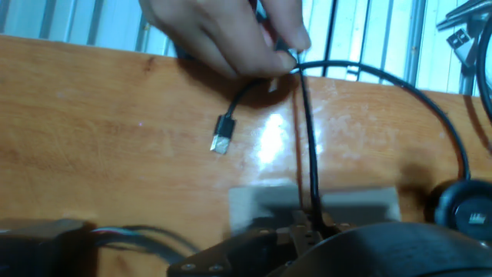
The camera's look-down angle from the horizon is 83°.
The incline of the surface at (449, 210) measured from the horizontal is 10°.
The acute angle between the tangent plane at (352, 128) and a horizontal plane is 0°.
